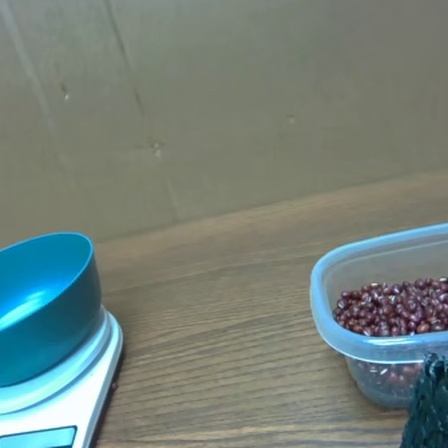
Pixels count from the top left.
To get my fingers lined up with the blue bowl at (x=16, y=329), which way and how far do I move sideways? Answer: 13.9 centimetres to the left
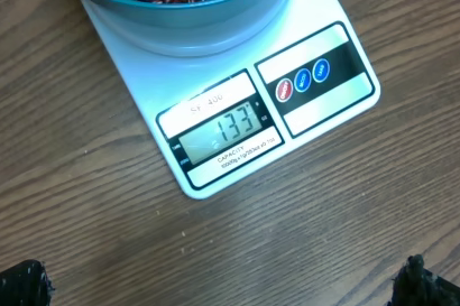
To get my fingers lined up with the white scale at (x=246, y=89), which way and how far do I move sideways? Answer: 1.3 centimetres to the right
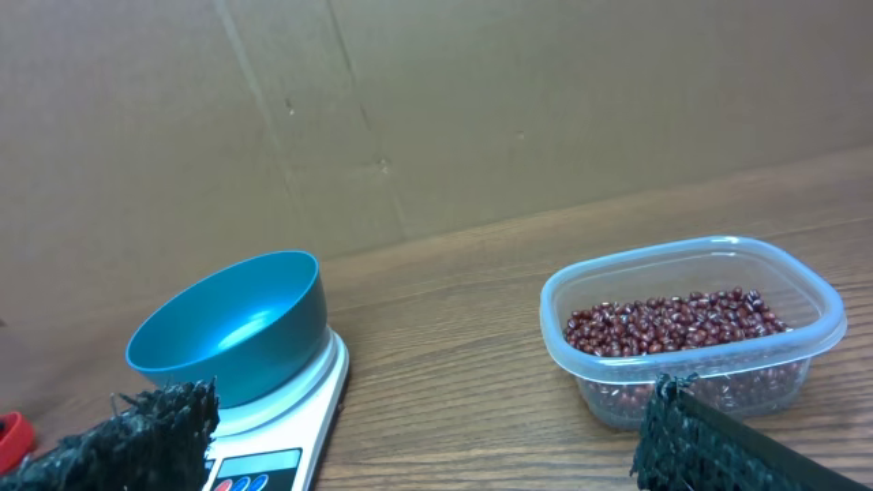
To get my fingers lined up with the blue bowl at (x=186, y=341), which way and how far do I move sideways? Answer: 23.4 centimetres to the left
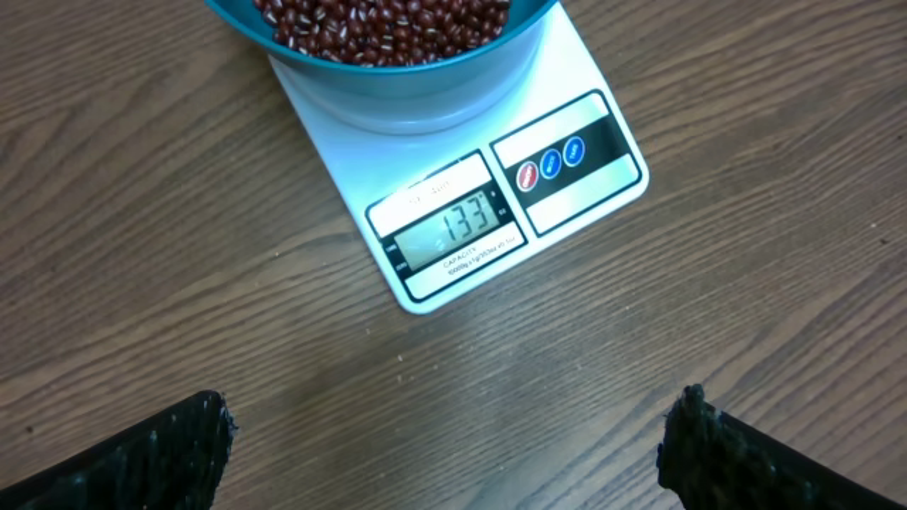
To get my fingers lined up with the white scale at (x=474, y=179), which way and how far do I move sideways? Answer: 1.0 centimetres to the right
